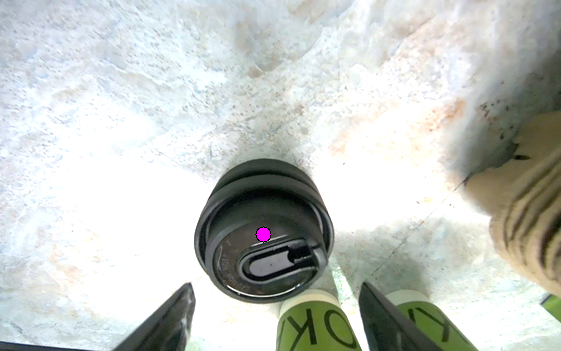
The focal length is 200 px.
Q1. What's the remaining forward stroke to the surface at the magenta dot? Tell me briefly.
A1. Approximately 2.2 cm.

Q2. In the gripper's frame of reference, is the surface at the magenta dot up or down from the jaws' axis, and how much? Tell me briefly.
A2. Around 1.6 cm up, I think.

